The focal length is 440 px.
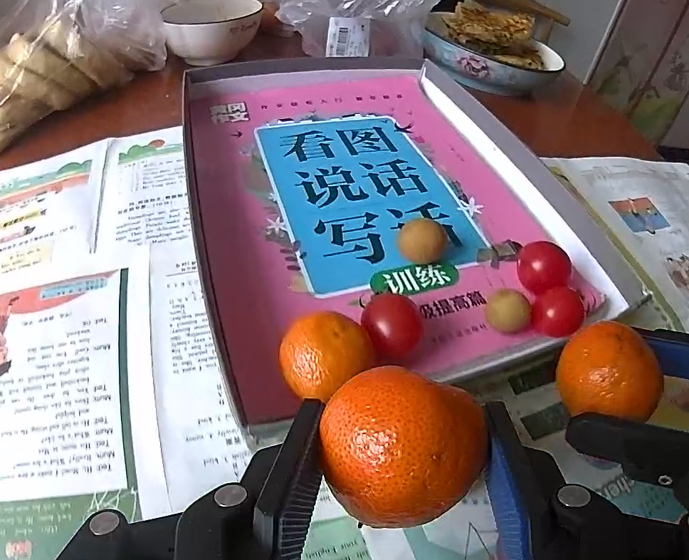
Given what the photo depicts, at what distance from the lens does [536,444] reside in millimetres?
187

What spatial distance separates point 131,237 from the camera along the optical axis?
0.824ft

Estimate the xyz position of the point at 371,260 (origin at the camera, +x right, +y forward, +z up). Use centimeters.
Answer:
(1.5, 24.3, 1.1)

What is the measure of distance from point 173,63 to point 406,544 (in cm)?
48.0

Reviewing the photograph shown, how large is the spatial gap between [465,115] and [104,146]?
0.30m

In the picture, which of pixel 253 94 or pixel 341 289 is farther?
pixel 253 94

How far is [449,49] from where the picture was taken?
0.41m

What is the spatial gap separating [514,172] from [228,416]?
257mm

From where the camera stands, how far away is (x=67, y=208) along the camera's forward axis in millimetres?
264

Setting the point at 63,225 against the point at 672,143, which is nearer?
the point at 63,225

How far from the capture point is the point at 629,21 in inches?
50.48

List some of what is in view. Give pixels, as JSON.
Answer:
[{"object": "tray", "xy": [487, 110]}]

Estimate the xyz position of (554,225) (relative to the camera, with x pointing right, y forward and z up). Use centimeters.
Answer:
(14.3, 27.6, 3.9)

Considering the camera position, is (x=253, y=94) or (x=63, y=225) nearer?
(x=63, y=225)

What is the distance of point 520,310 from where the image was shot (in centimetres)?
20.3

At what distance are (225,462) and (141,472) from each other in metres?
0.04

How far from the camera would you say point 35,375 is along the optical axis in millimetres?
184

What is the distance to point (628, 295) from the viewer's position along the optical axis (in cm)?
22.0
